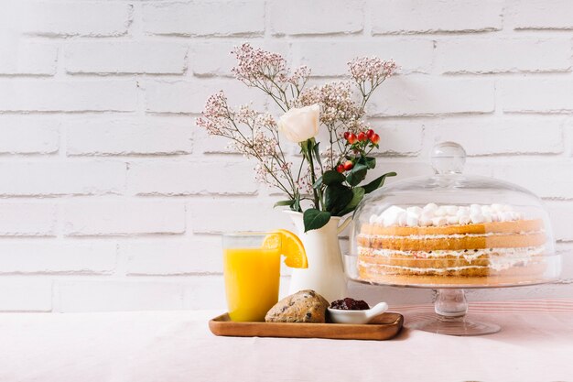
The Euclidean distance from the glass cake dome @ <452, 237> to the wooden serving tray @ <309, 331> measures 0.23 metres.
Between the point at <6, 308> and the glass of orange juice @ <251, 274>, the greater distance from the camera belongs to the point at <6, 308>.
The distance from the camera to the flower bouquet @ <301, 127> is 1.44 metres.
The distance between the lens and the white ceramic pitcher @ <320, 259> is 1.48 metres.
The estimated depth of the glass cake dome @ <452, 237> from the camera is 1.29 metres.
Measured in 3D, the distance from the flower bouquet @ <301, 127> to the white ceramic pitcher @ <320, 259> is 0.20 metres.
